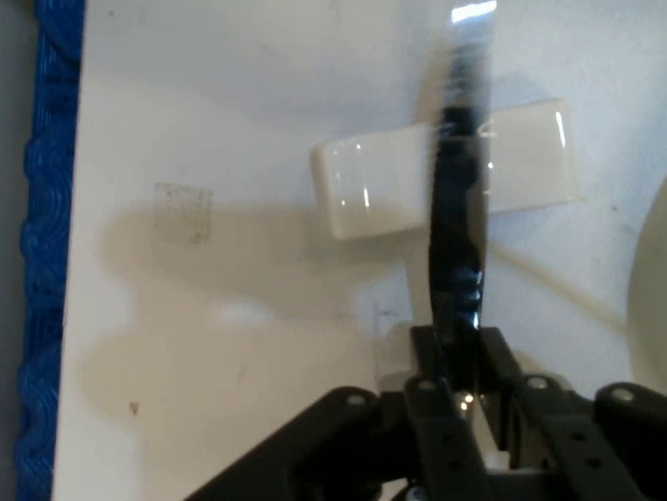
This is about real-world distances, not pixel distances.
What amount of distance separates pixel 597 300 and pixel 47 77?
0.374m

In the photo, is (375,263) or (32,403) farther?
(32,403)

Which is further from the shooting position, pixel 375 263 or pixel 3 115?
pixel 3 115

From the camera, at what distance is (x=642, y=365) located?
0.214m

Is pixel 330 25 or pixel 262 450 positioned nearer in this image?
pixel 262 450

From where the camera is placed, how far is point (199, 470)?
0.228m

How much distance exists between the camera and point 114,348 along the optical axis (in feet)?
0.740

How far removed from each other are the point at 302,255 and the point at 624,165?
0.107 m

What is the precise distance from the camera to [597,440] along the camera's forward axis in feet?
0.351

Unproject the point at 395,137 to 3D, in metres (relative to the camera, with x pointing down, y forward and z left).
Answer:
(-0.034, 0.197, -0.019)

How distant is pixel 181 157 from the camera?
218mm

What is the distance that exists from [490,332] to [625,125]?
8.6 cm

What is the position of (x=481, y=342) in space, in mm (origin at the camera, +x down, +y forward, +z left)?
(24, 169, -38)

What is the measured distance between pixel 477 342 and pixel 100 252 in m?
0.129

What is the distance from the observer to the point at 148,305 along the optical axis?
223 mm

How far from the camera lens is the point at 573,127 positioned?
0.682ft

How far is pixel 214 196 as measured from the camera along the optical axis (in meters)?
0.218
